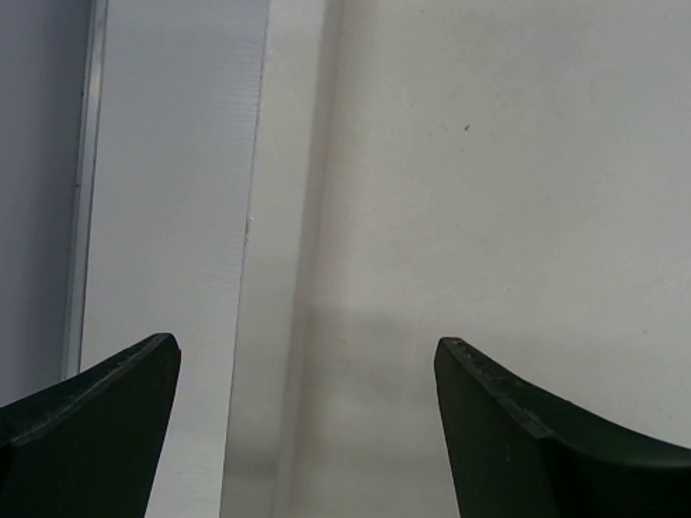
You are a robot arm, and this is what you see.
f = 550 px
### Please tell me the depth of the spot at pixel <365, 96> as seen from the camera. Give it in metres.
0.169 metres

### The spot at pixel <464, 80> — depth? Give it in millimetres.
169 millimetres

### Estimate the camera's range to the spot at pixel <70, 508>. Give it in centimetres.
8.7 centimetres

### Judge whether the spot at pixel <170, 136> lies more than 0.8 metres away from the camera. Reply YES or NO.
NO

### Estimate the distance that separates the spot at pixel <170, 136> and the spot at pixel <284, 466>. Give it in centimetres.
32.3 centimetres

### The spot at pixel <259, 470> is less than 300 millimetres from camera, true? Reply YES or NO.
YES

